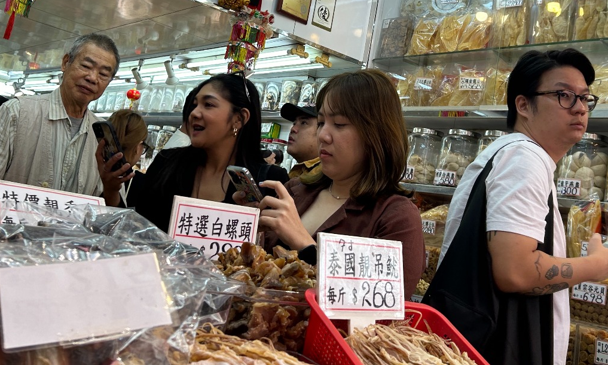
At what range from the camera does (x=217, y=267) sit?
45.1 inches

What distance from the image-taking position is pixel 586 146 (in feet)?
10.5

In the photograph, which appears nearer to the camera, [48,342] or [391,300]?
[48,342]

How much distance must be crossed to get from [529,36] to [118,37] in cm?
305

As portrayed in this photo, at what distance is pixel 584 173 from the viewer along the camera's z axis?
10.2ft

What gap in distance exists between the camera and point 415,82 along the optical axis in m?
3.91

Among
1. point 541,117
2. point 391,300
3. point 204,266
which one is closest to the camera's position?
point 204,266

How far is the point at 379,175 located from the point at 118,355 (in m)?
1.26

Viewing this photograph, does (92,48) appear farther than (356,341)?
Yes

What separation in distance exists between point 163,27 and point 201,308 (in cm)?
369

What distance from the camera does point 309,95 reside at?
4424 millimetres

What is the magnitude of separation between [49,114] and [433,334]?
2.23 meters

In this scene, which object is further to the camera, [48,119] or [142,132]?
[142,132]

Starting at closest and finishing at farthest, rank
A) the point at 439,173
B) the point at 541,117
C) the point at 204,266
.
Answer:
the point at 204,266 → the point at 541,117 → the point at 439,173

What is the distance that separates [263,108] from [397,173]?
293 cm

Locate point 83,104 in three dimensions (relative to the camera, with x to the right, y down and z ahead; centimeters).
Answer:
(-102, -36, 288)

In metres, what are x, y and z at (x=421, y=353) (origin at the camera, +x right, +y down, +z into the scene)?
(0.19, 0.28, 1.03)

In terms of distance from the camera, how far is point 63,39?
5.25 m

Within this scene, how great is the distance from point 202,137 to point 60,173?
795 mm

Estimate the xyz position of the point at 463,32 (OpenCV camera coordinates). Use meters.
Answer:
(0.97, -0.91, 3.75)

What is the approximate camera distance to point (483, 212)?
68.5 inches

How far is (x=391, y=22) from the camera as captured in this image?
4.22 metres

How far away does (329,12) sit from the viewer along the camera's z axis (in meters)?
4.03
